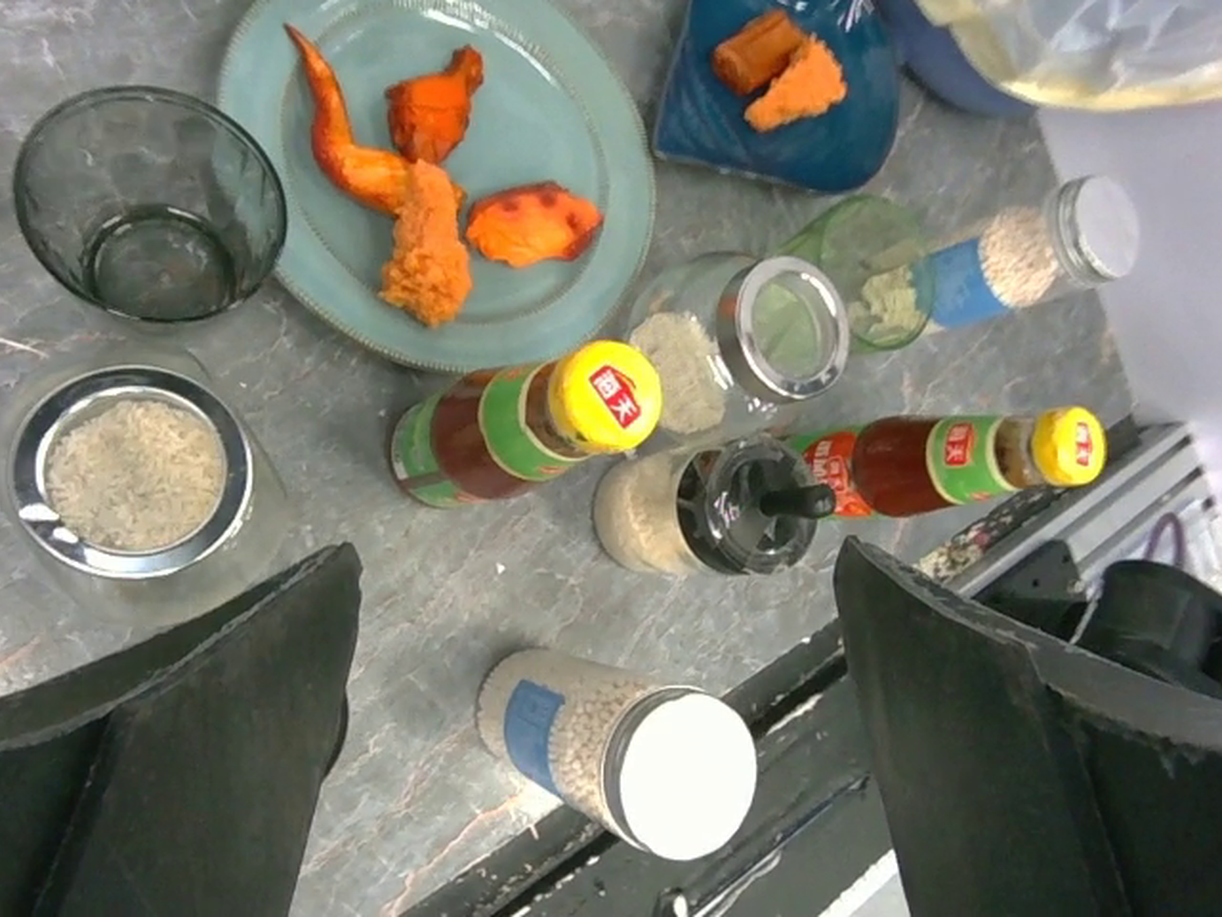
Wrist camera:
Claim one: the yellow cap near (604, 381) is longer than the silver lid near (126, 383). Claim two: the yellow cap near (604, 381) is shorter than the silver lid. Which one can be rejected, claim one or claim two?
A. claim one B. claim two
=> A
If both were moved onto an empty tray, which would take up more of its surface, the yellow cap near (604, 381) or the silver lid?
A. the yellow cap B. the silver lid
=> B
An arrow drawn on the photo from the silver lid to the yellow cap near (604, 381) points which way horizontally, left or right?
A. left B. right
=> B
If the silver lid tows the yellow cap near (604, 381) behind it, which way is the pair heading in the image, left or right?
A. right B. left
=> B
